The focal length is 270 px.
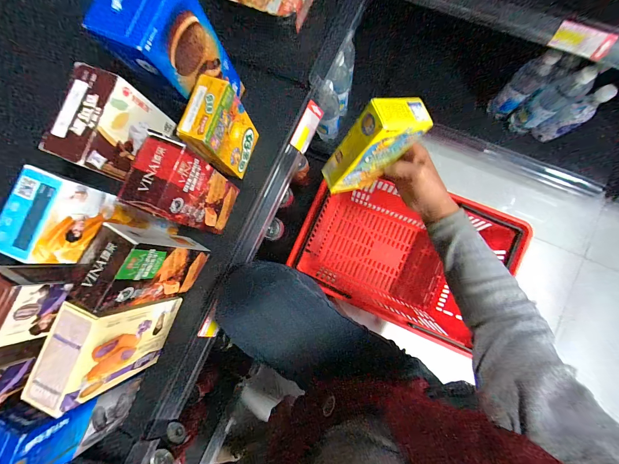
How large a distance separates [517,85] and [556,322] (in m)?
1.015

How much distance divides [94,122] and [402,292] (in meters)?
0.841

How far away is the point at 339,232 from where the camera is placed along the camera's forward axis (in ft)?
2.928

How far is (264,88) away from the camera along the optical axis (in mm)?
526

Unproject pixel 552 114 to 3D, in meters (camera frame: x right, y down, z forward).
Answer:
(0.593, -0.286, 0.670)

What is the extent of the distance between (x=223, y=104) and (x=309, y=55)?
0.240 metres

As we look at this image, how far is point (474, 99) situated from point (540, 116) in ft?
0.619

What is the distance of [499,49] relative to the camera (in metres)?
0.707

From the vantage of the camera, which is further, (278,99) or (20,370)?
(278,99)

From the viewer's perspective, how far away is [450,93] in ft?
2.924

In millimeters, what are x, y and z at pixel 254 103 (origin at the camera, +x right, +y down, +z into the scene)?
(-105, -245, 524)

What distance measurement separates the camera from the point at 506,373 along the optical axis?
0.976ft

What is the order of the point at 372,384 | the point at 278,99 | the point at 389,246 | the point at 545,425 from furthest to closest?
the point at 389,246 → the point at 278,99 → the point at 372,384 → the point at 545,425

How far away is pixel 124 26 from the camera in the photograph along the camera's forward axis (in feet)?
1.017

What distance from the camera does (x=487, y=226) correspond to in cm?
65.5

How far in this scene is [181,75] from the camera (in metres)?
0.371

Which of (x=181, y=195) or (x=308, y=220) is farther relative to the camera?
(x=308, y=220)

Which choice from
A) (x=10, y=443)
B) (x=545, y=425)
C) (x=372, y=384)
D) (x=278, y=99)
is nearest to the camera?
(x=545, y=425)

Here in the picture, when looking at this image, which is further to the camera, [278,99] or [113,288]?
[278,99]

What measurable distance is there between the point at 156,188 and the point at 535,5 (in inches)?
34.02

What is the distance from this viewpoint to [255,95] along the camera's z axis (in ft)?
1.724

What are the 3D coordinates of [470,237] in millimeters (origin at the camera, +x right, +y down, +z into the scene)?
(236, 9, 402)

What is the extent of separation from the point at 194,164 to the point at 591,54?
0.718 meters
